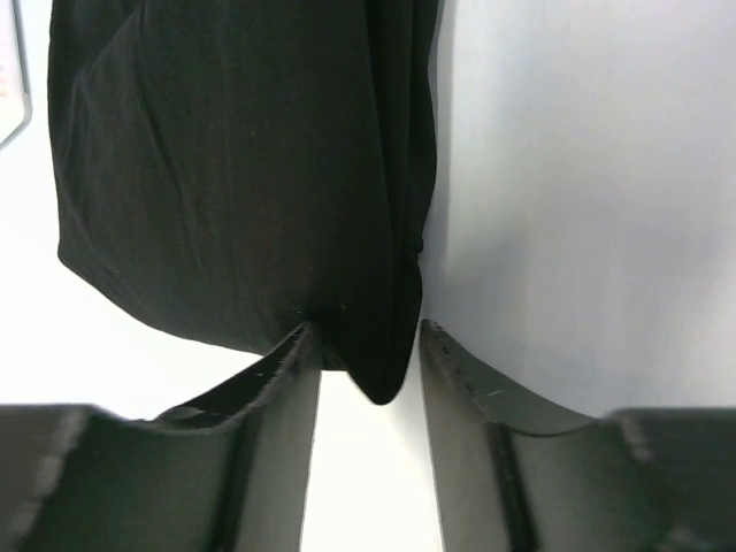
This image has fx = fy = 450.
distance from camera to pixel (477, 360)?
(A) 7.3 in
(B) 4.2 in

(B)

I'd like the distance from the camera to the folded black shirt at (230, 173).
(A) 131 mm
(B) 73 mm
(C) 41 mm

(A)

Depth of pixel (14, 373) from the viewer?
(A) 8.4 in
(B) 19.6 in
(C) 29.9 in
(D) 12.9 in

(B)

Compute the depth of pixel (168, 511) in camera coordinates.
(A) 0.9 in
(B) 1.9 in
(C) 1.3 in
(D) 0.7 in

(B)

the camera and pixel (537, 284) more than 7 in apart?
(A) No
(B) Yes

(A)

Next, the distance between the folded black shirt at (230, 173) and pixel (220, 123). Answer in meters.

0.014 m

